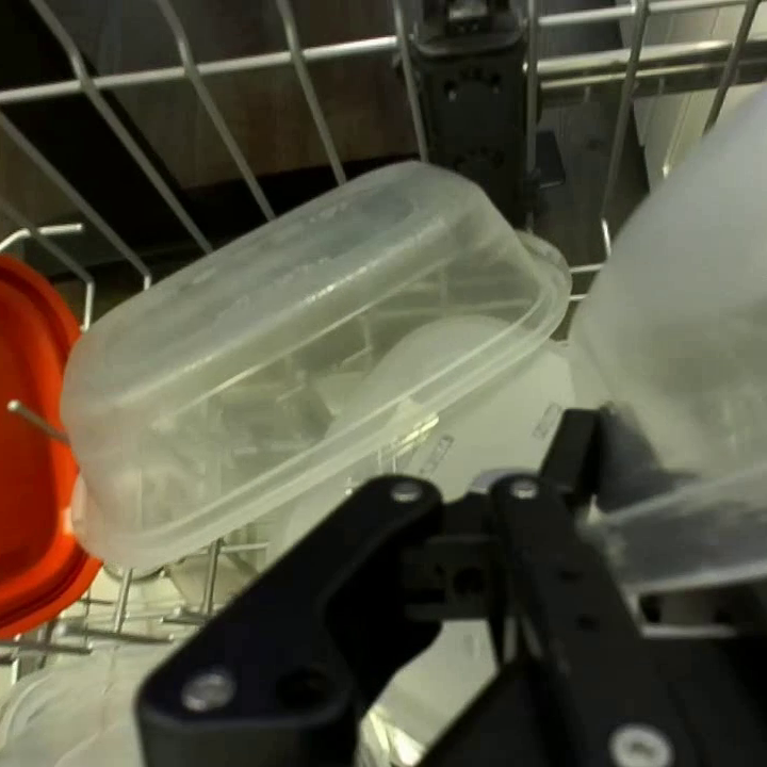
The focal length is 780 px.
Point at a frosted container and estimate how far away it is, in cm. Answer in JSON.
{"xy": [216, 369], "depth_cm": 26.0}
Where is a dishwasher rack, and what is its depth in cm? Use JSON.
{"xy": [642, 70], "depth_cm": 33.4}
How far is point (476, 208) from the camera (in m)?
0.29
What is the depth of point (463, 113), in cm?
33.0
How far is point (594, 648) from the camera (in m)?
0.08
